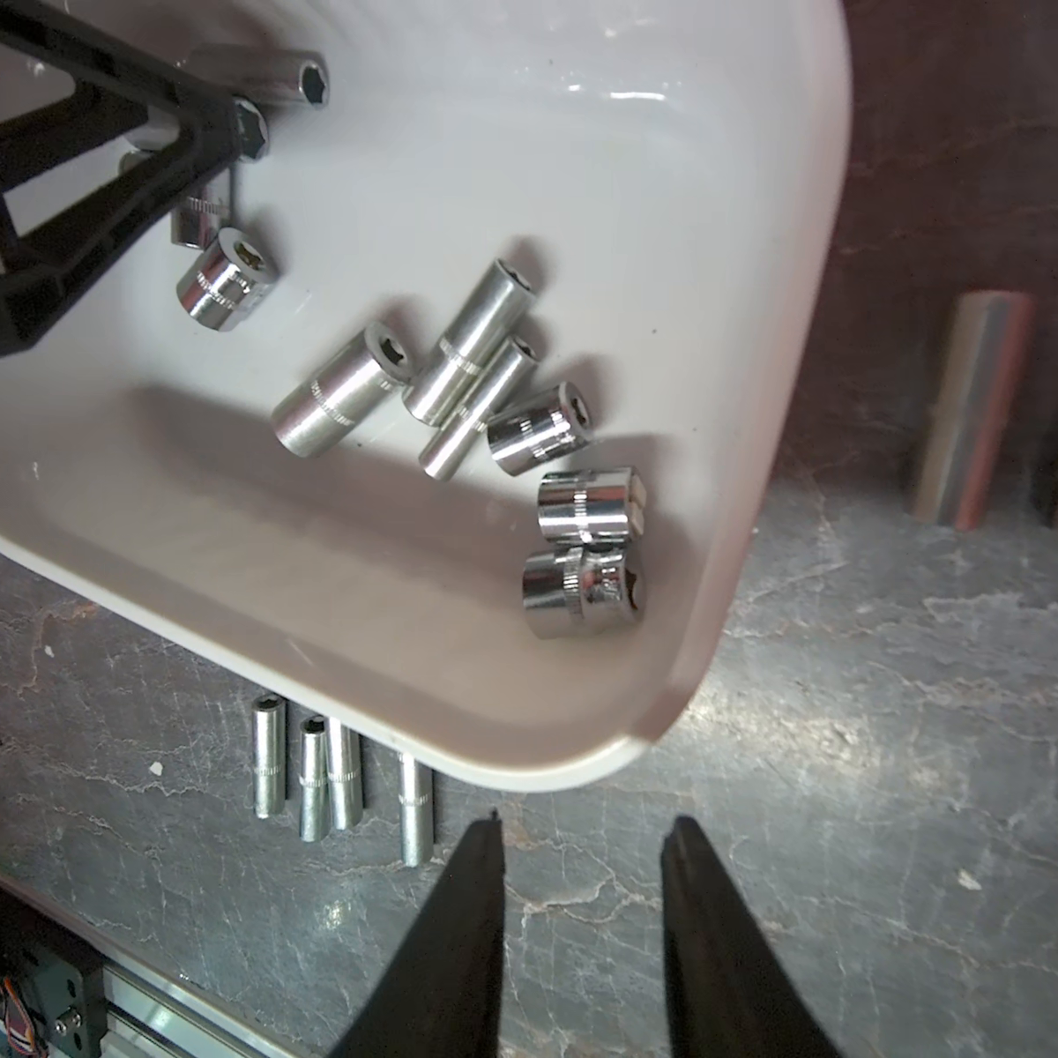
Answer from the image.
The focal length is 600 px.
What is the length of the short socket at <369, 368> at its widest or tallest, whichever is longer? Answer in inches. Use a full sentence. The length of the short socket at <369, 368> is about 2.1 in.
